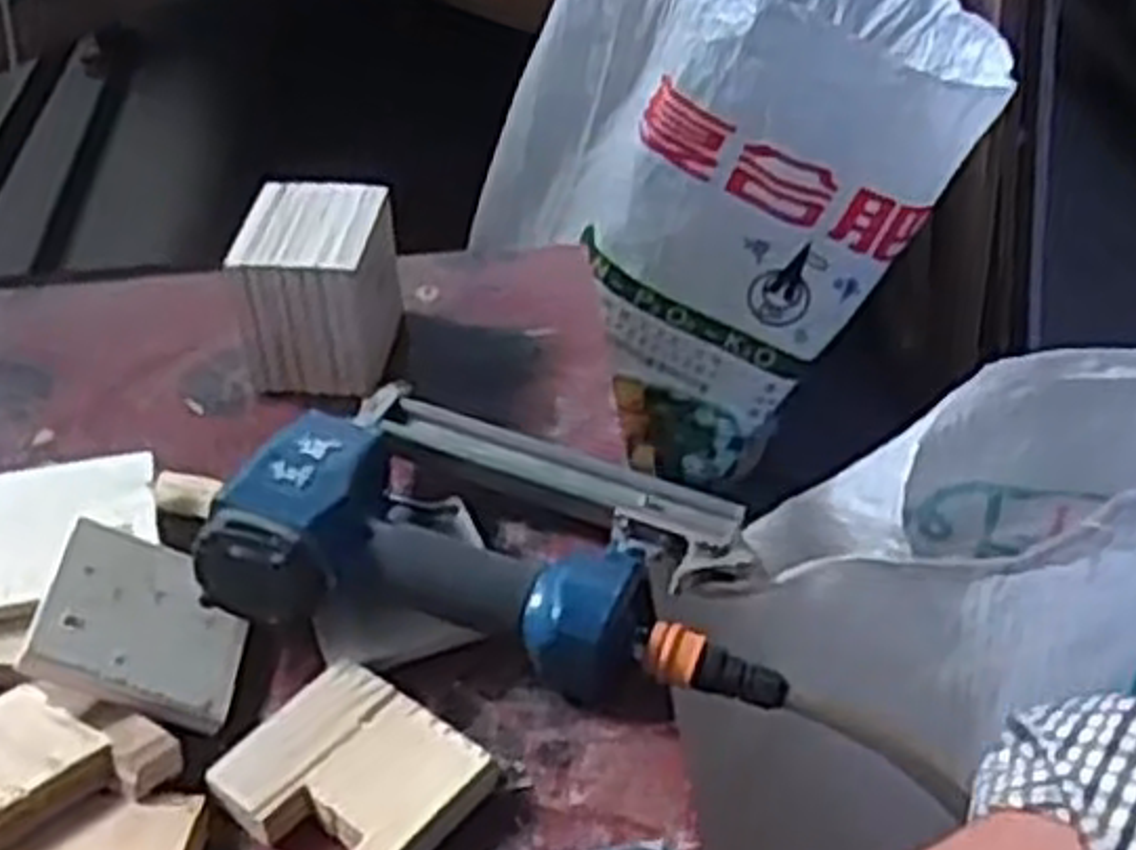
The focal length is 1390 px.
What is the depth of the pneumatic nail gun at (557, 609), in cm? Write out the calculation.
Opposite edges: (192, 553), (800, 706)
Real size ~ 30.4 cm
Size in the image = sqrt((800 - 192)**2 + (706 - 553)**2) = 627 px
Distance from the camera = focal length * real size / size in the image = 1390 * 30.4 / 627 = 67.4 cm
